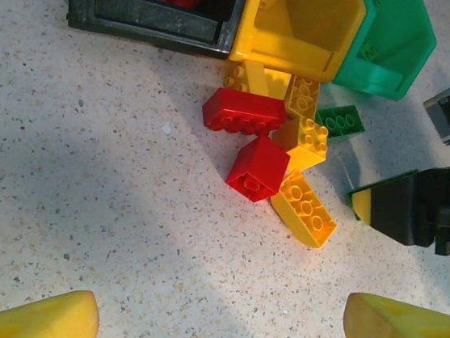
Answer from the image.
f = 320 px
Prompt: From the wrist cam's point of view, where is the yellow bin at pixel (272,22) relative to the gripper's aim, horizontally and vertically? (in inches) Roughly is fine. Write numbers in words.
Response: Right two inches; up three inches.

Prompt: What about the yellow brick at pixel (300,137), within 4 inches of the jaw tips?
Response: No.

Prompt: how far till the fingertips are even with the yellow bin
(in inches) Roughly is fine. Write numbers in words.
Response: Twelve inches.

